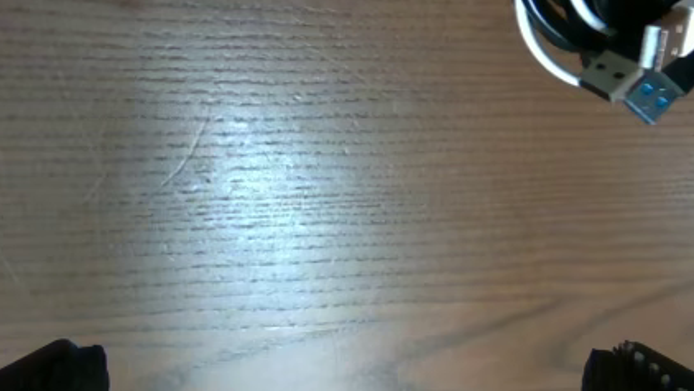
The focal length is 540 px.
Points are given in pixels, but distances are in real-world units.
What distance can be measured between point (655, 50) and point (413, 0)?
0.069m

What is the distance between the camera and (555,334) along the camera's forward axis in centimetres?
27.2

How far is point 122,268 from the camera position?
0.614ft

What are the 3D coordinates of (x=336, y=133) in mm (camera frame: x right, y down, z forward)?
(-4, -20, 176)

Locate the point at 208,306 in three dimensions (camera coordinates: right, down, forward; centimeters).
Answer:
(-5.3, 4.3, 20.6)

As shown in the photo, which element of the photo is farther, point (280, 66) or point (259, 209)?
point (259, 209)

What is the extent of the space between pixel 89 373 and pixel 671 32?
16.4cm

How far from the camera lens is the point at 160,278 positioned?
19.4 cm

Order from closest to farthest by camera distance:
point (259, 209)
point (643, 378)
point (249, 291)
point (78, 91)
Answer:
1. point (643, 378)
2. point (78, 91)
3. point (259, 209)
4. point (249, 291)

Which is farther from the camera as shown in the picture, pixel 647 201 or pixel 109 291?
pixel 647 201

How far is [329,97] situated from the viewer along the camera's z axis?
0.168 meters

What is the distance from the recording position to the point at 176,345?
8.45 inches

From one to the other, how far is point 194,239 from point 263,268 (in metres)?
0.029

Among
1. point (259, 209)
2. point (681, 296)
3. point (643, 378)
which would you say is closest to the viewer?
point (643, 378)

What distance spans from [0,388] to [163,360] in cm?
15.0

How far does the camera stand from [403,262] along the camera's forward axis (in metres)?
0.217

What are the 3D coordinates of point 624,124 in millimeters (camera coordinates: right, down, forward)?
(106, -27, 203)

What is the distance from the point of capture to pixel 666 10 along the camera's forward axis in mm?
154

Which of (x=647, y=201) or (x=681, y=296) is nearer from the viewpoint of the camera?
(x=647, y=201)

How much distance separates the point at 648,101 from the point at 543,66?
0.115 feet

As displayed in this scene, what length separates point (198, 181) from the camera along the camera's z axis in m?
0.175

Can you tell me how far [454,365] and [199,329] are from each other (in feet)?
0.421

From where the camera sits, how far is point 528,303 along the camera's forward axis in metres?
0.252
